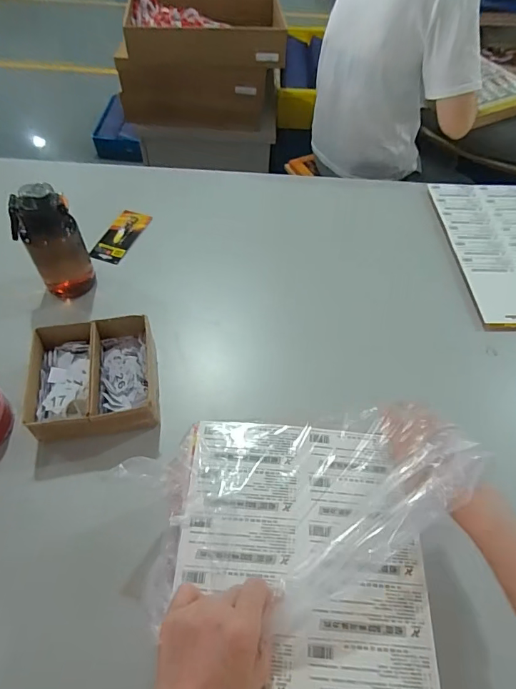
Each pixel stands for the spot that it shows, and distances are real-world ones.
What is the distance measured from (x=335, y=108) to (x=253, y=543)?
1067 mm

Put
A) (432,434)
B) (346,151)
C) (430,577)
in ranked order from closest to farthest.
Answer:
(432,434), (430,577), (346,151)

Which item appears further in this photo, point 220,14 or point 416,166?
point 220,14

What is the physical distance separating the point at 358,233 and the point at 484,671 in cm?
81.0

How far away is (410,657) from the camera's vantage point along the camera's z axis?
1.194ft

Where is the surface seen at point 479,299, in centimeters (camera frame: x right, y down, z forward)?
(41.9, -8.4, 82.1)

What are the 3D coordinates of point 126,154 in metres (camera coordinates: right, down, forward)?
(-0.642, -0.929, 2.149)

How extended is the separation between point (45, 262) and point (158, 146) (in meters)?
0.932

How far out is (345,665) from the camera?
1.183 ft

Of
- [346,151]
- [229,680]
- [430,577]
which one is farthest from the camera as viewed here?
[346,151]

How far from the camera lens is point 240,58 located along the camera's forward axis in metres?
1.303

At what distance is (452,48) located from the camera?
896 mm

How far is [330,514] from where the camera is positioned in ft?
1.410

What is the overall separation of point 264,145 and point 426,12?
0.719 m

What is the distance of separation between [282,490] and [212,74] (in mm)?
1310

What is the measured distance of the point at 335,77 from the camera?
41.38 inches

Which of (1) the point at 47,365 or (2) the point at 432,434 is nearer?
(2) the point at 432,434

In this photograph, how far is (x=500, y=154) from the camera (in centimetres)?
117.4

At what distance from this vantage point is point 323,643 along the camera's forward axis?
36.9 centimetres

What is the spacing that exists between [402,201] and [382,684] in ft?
3.058

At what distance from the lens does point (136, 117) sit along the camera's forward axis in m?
1.406

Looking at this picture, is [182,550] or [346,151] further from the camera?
[346,151]

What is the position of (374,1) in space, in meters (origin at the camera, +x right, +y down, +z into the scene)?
(0.237, -0.699, 0.903)
